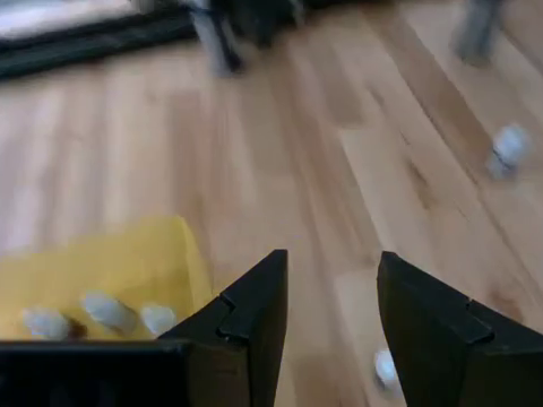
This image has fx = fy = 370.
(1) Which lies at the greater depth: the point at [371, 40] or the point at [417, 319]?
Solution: the point at [371, 40]
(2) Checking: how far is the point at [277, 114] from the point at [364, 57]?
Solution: around 5.0 inches
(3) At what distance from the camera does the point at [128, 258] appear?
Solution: around 12.1 inches
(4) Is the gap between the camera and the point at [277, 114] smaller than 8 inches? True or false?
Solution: false
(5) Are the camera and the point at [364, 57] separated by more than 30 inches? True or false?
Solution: false
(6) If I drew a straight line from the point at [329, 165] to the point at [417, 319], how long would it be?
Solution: around 10.3 inches
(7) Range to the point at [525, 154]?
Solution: around 11.8 inches
